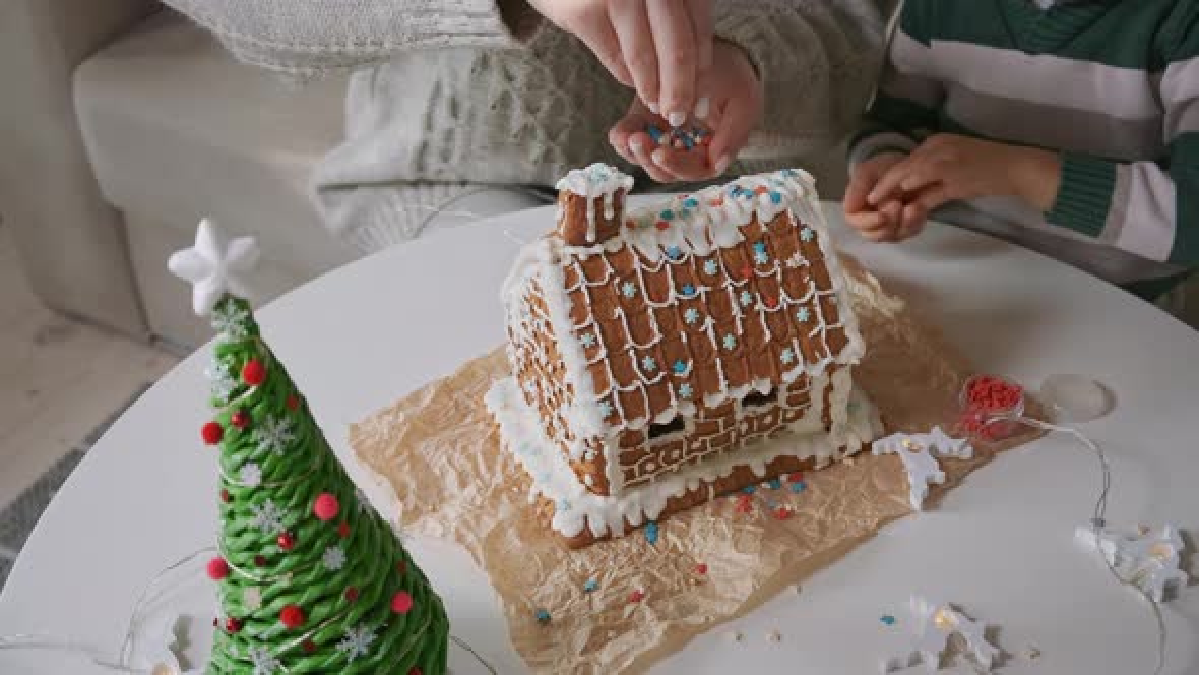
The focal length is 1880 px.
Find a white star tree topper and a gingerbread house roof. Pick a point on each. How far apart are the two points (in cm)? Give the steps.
White star tree topper: at (214, 267), depth: about 89.1 cm
Gingerbread house roof: at (691, 301), depth: about 108.6 cm
Gap across the image: about 23.6 cm
Depth gap = 108.6 - 89.1 = 19.5 cm
Distance = sqrt(gap across the image^2 + depth gap^2) = sqrt(23.6^2 + 19.5^2) = 30.6 cm
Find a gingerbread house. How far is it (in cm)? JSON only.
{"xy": [675, 348], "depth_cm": 108.4}
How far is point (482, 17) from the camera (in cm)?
115.7
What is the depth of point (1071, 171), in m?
1.292
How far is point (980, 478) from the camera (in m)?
1.144
